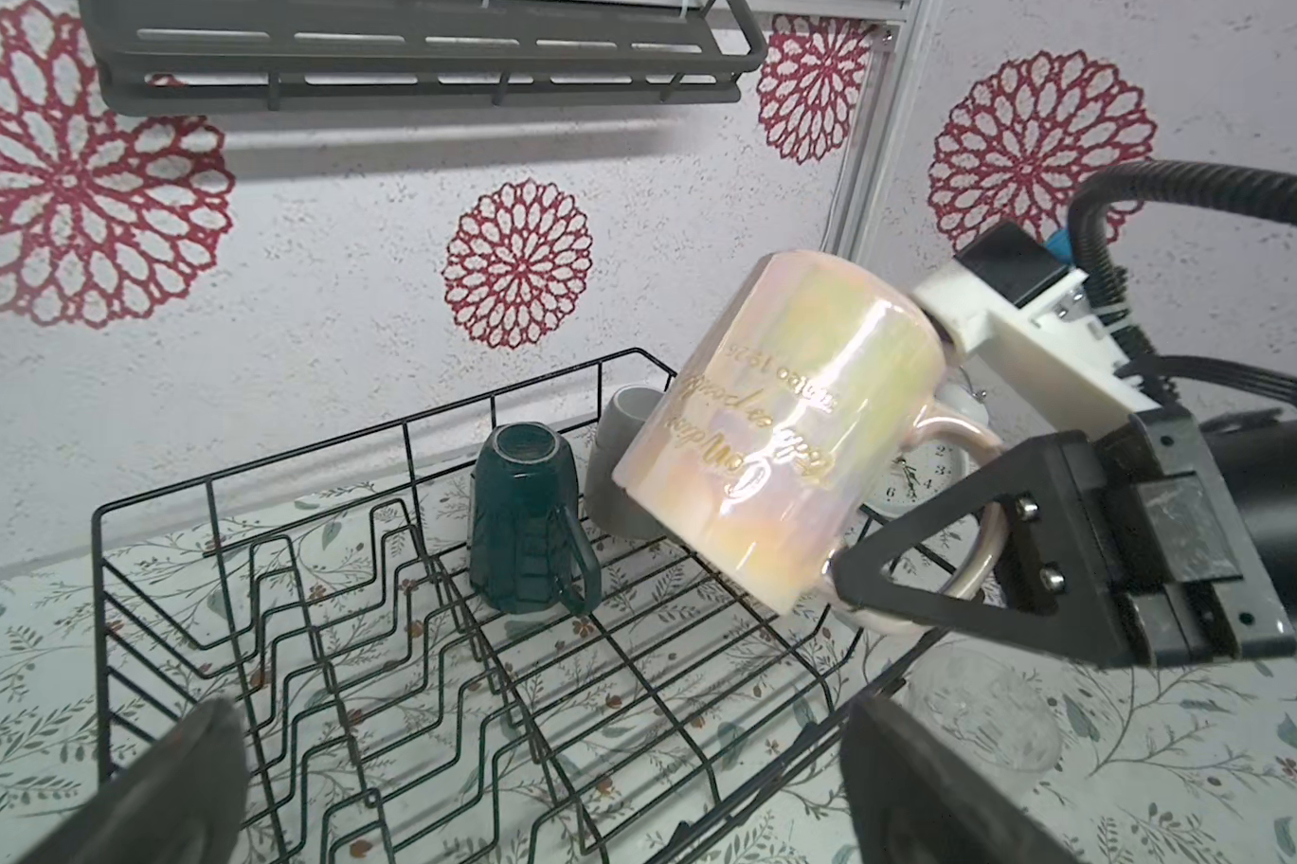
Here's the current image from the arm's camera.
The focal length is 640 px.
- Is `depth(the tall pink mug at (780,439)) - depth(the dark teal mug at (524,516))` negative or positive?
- Negative
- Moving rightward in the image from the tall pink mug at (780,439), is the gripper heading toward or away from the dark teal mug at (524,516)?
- Away from
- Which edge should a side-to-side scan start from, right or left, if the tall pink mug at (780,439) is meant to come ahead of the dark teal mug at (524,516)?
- Right
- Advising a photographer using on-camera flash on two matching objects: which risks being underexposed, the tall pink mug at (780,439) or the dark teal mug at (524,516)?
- The dark teal mug
